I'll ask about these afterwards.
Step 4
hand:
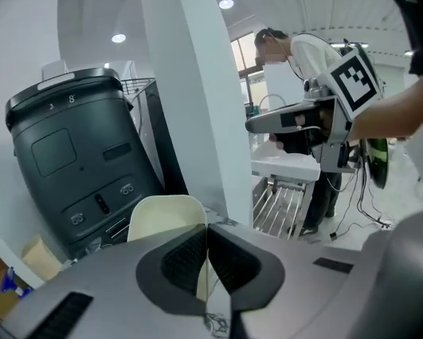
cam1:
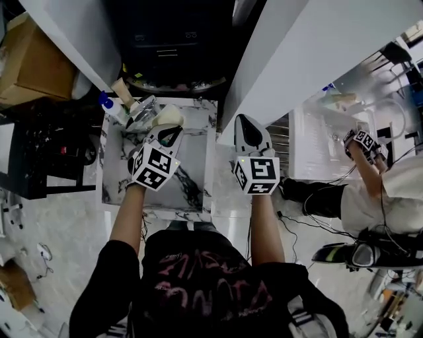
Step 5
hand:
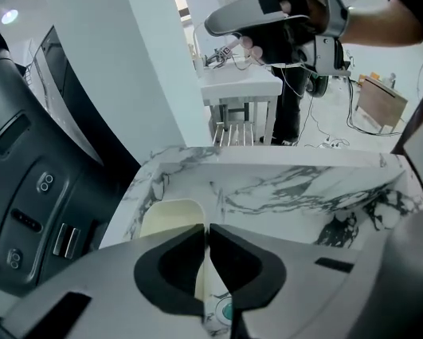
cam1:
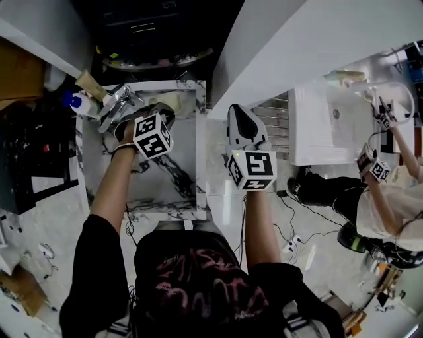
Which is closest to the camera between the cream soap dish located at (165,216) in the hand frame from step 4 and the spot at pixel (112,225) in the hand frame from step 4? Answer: the cream soap dish located at (165,216) in the hand frame from step 4
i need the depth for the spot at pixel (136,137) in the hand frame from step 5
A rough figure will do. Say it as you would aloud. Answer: eleven inches
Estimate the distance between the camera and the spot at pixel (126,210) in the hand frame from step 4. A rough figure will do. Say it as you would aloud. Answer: seventeen inches
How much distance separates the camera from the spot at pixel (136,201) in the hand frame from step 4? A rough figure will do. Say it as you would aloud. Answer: nineteen inches
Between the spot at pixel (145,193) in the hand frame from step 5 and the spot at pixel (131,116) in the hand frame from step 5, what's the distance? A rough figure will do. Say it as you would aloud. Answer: nine inches
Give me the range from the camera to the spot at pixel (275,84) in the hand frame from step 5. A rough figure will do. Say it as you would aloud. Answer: twelve inches
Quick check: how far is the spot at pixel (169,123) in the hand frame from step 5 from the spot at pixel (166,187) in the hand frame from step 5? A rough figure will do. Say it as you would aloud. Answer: six inches
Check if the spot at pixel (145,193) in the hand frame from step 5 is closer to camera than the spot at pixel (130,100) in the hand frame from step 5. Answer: yes
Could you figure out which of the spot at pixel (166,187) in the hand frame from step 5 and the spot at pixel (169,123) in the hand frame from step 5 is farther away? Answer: the spot at pixel (169,123) in the hand frame from step 5
